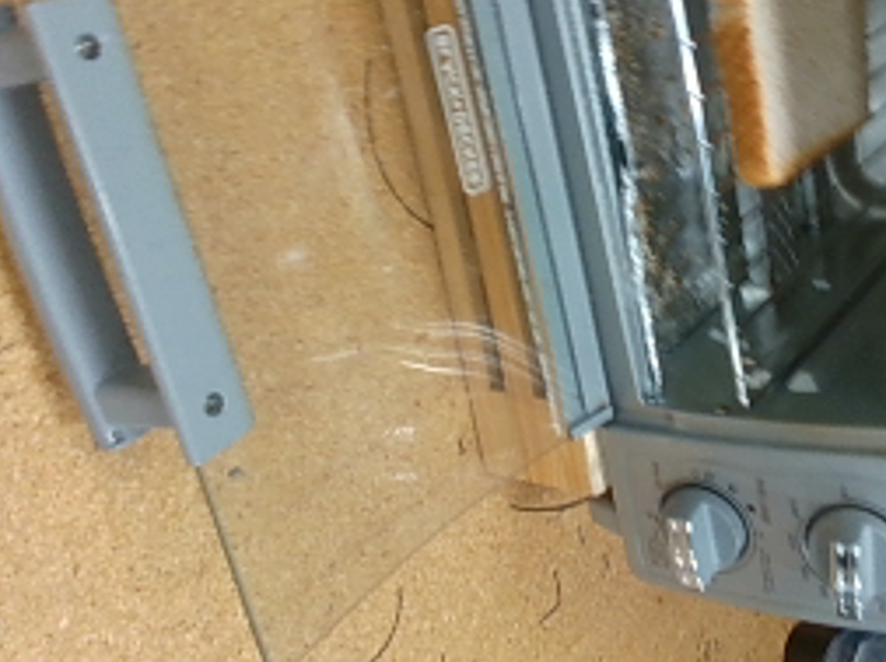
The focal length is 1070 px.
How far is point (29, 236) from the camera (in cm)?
30.2
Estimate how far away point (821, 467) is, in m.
0.401
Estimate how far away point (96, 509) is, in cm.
34.6
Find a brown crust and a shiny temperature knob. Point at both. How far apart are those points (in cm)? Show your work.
Brown crust: pixel (733, 43), depth ~ 37.6 cm
Shiny temperature knob: pixel (705, 530), depth ~ 42.2 cm
Gap across the image ~ 18.3 cm
Depth gap = 42.2 - 37.6 = 4.6 cm
Total distance = sqrt(gap across the image**2 + depth gap**2) = sqrt(18.3**2 + 4.6**2) = 18.9 cm
